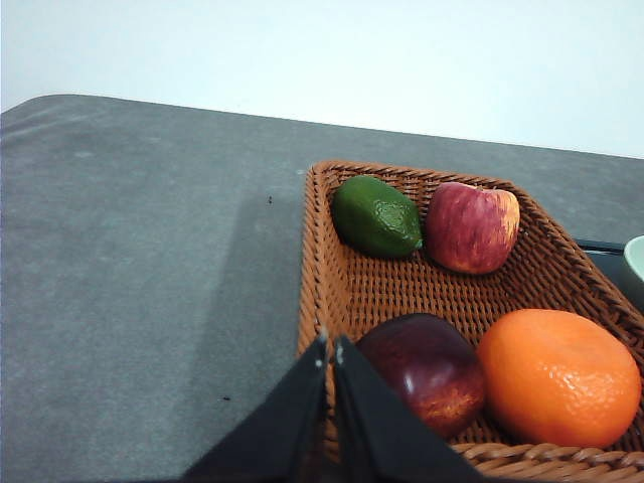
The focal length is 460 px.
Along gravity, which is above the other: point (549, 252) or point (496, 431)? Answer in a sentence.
It's point (549, 252).
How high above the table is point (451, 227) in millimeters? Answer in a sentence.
Its height is 58 mm.
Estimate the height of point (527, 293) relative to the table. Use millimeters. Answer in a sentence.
Its height is 23 mm.
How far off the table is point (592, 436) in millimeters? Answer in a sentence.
It's 50 mm up.
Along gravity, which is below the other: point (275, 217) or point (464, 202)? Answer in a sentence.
Point (275, 217) is lower.
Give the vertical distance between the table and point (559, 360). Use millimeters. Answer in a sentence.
Its height is 70 mm.
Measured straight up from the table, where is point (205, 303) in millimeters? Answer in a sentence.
It's 0 mm up.
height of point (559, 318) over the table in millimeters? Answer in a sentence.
It's 70 mm up.
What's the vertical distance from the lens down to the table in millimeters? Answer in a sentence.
The camera is at 216 mm.
